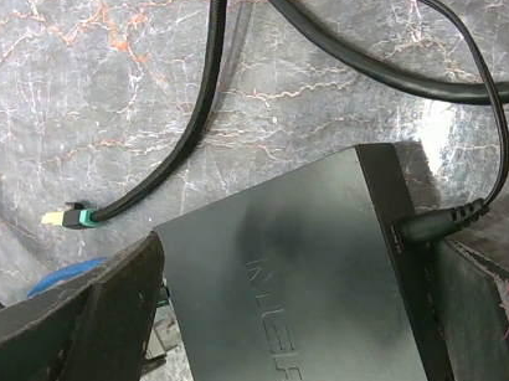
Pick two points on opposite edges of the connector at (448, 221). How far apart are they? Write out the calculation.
Actual size ≈ 2.5 cm
Edge pixels: (398, 234), (485, 213)
Size in pixels = √((485 − 398)² + (234 − 213)²) = 89 px
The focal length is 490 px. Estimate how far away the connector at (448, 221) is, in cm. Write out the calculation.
Distance = focal length × actual size ÷ size in pixels = 490 × 2.5 ÷ 89 = 13.8 cm
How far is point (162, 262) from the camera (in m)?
0.15
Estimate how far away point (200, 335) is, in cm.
18.4
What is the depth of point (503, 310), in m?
0.10
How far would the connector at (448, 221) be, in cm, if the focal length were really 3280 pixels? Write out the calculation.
Distance = focal length × actual size ÷ size in pixels = 3280 × 2.5 ÷ 89 = 92.1 cm
